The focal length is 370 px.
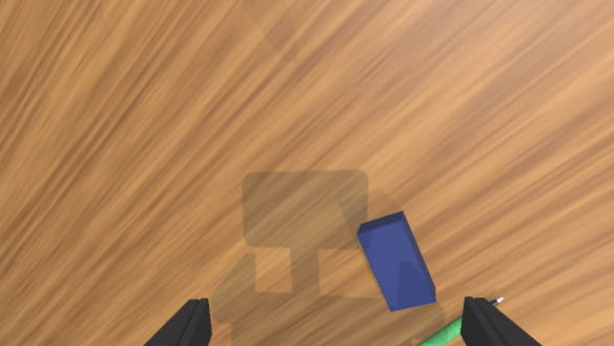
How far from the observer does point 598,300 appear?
7.27 inches

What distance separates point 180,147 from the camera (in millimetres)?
236

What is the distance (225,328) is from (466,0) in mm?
245

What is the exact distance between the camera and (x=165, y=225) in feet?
0.837

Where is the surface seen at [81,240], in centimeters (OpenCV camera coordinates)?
(-16.9, 5.0, 28.3)

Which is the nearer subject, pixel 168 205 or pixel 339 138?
pixel 339 138

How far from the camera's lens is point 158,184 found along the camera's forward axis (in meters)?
0.248

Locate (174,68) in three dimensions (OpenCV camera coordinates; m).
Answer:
(-0.079, -0.062, 0.223)

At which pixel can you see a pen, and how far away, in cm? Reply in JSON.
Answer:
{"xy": [442, 337], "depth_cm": 20.7}

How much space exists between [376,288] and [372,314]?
0.059 ft

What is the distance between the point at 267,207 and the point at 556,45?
6.60 inches

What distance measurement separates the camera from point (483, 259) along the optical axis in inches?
7.74

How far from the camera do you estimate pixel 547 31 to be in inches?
6.41

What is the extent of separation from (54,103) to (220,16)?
141 millimetres

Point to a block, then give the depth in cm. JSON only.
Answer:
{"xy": [396, 262], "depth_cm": 19.5}

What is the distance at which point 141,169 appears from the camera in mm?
249

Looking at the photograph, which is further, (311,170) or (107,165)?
(107,165)

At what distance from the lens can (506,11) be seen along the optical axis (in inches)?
6.51
